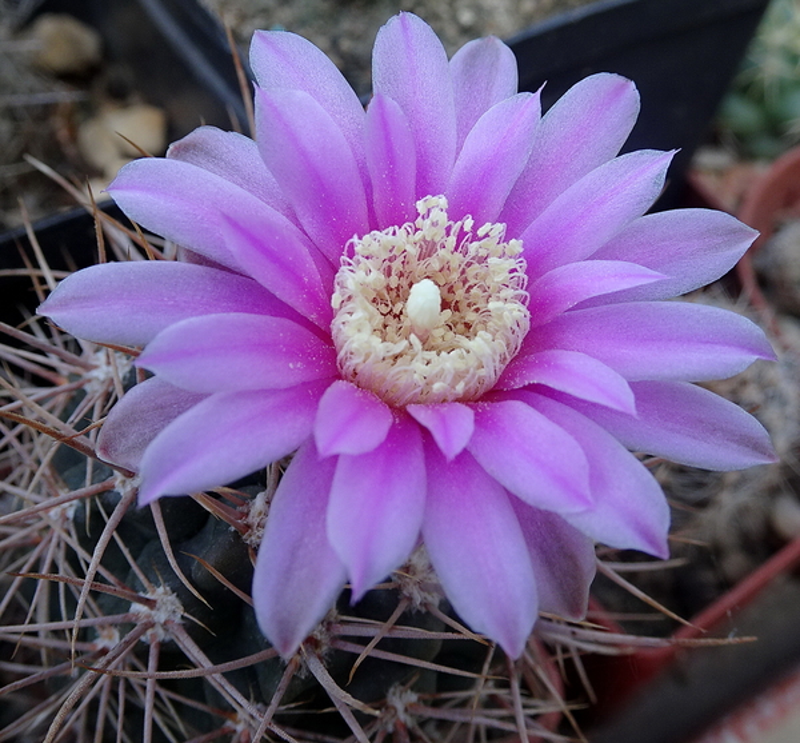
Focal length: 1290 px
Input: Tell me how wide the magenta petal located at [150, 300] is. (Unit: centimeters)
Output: roughly 0.5 cm
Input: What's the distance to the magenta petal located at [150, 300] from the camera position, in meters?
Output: Close to 0.091 m.
